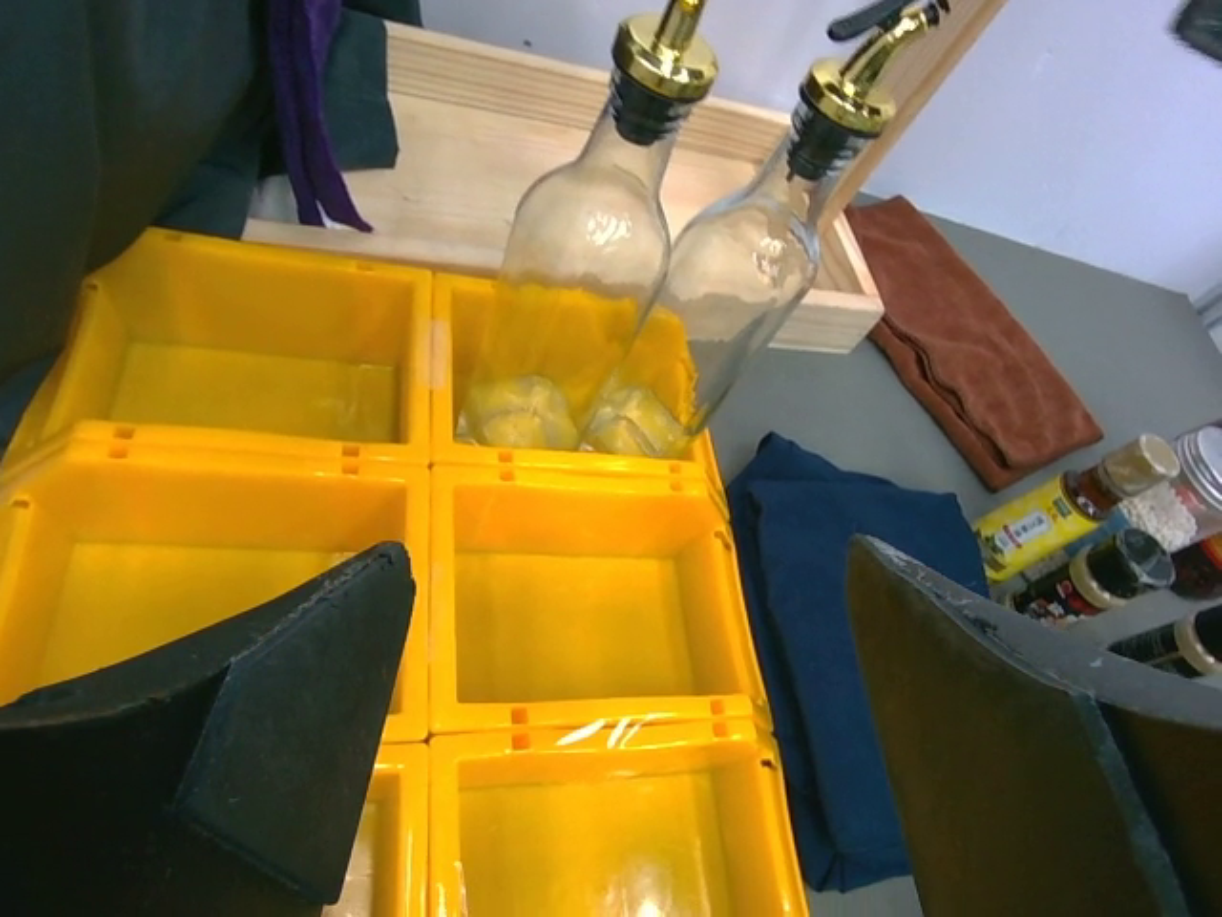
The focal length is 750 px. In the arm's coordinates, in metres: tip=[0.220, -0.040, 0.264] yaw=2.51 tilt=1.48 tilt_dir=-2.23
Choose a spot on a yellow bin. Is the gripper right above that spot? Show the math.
Yellow bin: at (613, 820)
Going straight down, the gripper lands at: (473, 754)
Offset right in the image ≈ 0.083 m
Offset up in the image ≈ -0.006 m
Image right, in the arm's axes = (cos(yaw), sin(yaw)) = (cos(2.51), sin(2.51)) = (-0.807, 0.590)
Image up, in the arm's axes = (-sin(yaw), cos(yaw)) = (-0.590, -0.807)
Move = offset right * image right + offset up * image up = 0.083 * (-0.807, 0.590) + (-0.006) * (-0.590, -0.807) = (-0.063, 0.054) m
Goal = tip + move = (0.220, -0.040) + (-0.063, 0.054) = (0.157, 0.014) m
Distance to move = sqrt((-0.063)^2 + 0.054^2) = 0.083 m
Lined up (within 0.02 m)? 0.083 >= 0.02, so no
